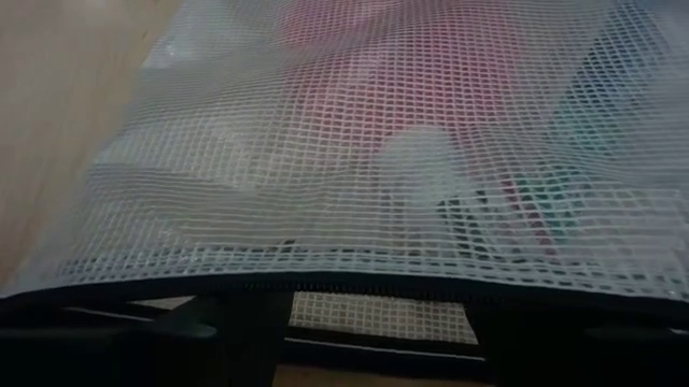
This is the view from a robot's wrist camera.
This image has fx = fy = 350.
camera to the spot at pixel 391,358 distance pls ~13.4 centimeters
camera to the spot at pixel 26,108 distance pls ~18.9 centimeters
camera to the spot at pixel 80,148 distance pls ~17.8 centimeters
camera to the spot at pixel 353,363 distance pls ~13.4 centimeters
camera to the spot at pixel 29,217 distance pls ~16.1 centimeters
camera to the spot at pixel 293,364 distance pls ~13.4 centimeters
Say whether the spot at pixel 424,359 is located less than 30 centimeters from the camera that shot this. Return a boolean. true
